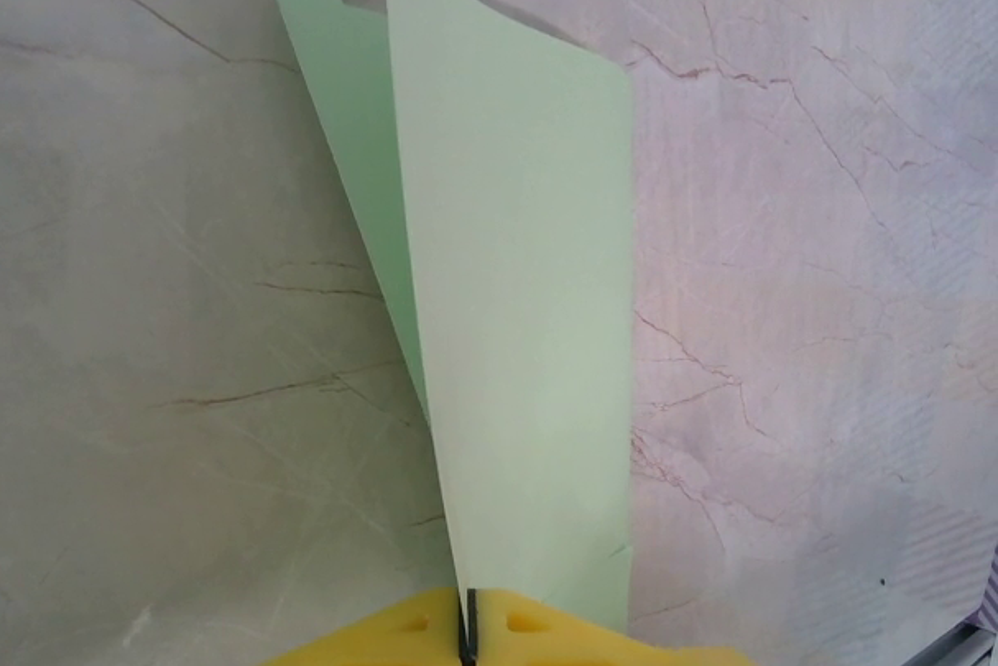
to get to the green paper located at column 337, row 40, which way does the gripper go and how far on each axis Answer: 2.0 centimetres left / 7.6 centimetres up / 4.4 centimetres forward
